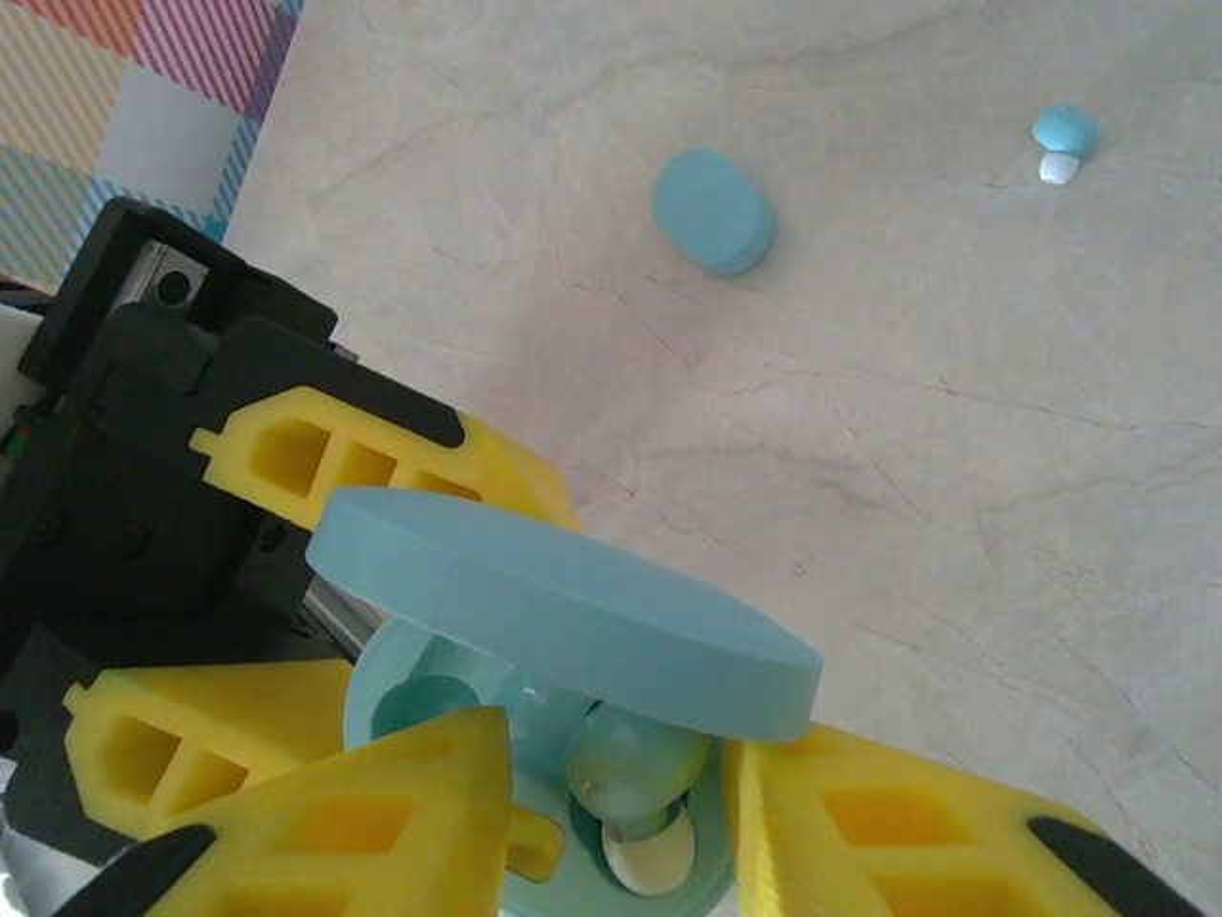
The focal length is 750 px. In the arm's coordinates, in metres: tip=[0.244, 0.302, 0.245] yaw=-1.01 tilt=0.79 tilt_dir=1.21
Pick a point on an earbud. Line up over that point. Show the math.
Earbud: at (634, 763)
Where the gripper would land: (614, 744)
Offset right in the picture ≈ 0.006 m
Offset up in the picture ≈ 0.001 m
Picture right, in the arm's axes = (cos(yaw), sin(yaw)) = (cos(-1.01), sin(-1.01)) = (0.532, -0.847)
Picture up, in the arm's axes = (-sin(yaw), cos(yaw)) = (0.847, 0.532)
Move = offset right × picture right + offset up × picture up = 0.006 × (0.532, -0.847) + 0.001 × (0.847, 0.532) = (0.004, -0.005) m
New position = tip + move = (0.244, 0.302) + (0.004, -0.005) = (0.248, 0.297) m
Length of the move = √(0.004² + (-0.005)²) = 0.006 m
Lined up to begin with (within 0.02 m)? 0.006 < 0.02, so yes
